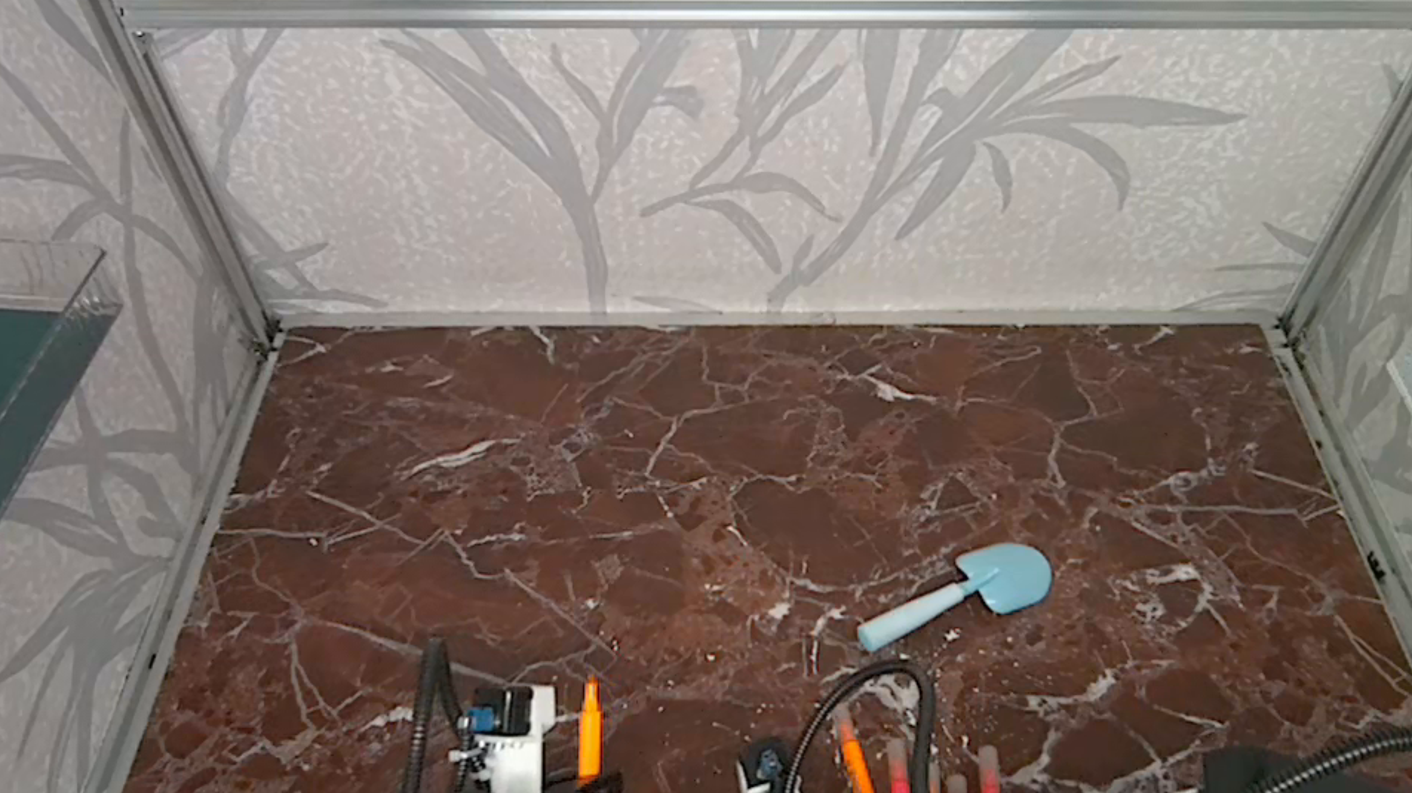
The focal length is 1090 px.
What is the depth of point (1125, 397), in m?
1.17
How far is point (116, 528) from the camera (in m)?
1.01
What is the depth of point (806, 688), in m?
0.96
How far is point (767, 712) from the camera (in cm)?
94.4
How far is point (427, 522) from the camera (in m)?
1.07
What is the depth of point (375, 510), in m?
1.08
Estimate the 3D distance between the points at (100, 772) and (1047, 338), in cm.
103.1
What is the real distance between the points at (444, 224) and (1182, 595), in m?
0.84
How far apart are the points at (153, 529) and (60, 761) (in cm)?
23.5
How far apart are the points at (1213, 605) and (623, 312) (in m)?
0.70
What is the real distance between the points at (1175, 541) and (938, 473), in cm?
23.5
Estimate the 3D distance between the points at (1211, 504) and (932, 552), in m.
0.29
